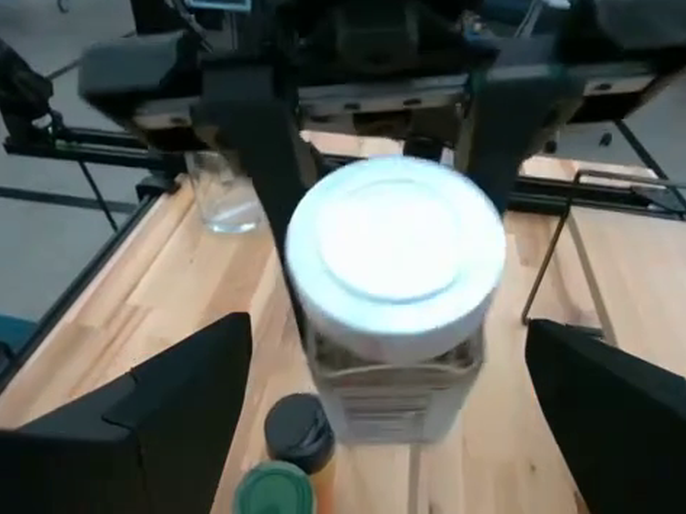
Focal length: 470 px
Which would survive longer if the image were gradually cropped from the left: the green-lidded jar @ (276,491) or the lid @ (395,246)? -> The lid.
If a ripple spread out evenly in all directions from the camera, which object would it pass second, the green-lidded jar or the lid? -> The green-lidded jar.
Which direction should a lid resting on the green-lidded jar be shifted in the image to cover the lid instead, right or left? -> Right.
Using screen coordinates where y increases downward, is the dy needed to move a cursor from the lid to the green-lidded jar positive or negative? -> Positive.
